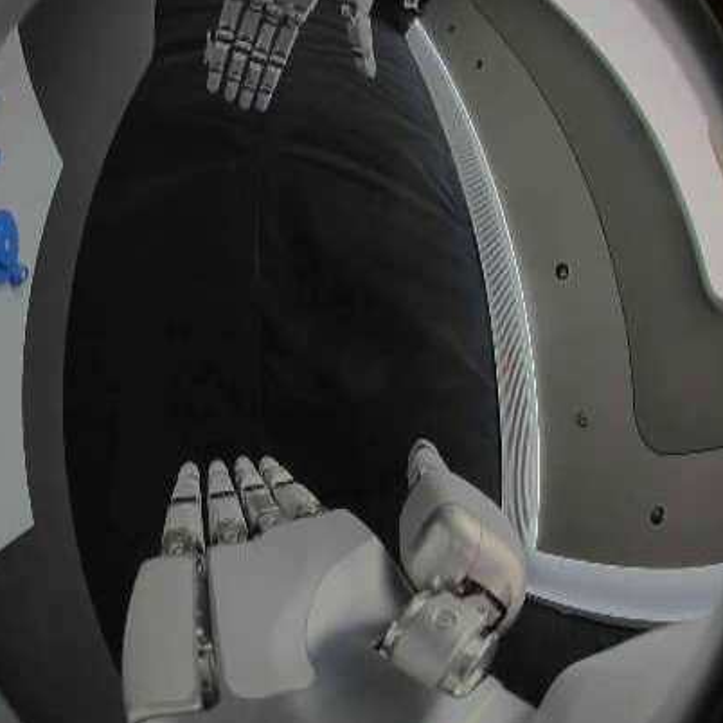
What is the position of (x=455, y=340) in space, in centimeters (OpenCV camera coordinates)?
(37.7, -6.7, 92.8)

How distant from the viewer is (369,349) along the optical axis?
78.9 centimetres

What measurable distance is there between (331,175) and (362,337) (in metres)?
0.556

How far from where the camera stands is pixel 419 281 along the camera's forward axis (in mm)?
945

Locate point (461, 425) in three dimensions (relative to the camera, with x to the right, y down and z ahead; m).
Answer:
(0.372, 0.184, 0.844)

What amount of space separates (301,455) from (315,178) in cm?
79.3

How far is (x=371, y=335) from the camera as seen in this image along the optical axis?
2.642ft

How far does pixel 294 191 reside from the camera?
74.6 centimetres

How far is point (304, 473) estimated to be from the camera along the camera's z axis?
1.839 ft

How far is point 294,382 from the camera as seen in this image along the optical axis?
595 mm

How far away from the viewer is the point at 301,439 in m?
0.566

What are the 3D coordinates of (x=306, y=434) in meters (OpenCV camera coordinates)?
(-0.134, 0.145, 0.574)

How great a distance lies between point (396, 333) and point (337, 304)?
22.8 centimetres

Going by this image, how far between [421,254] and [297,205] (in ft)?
1.774

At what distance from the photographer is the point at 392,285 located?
2.920 ft

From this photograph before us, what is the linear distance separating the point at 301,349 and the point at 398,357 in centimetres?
34.9

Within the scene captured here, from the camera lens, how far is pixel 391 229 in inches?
37.77
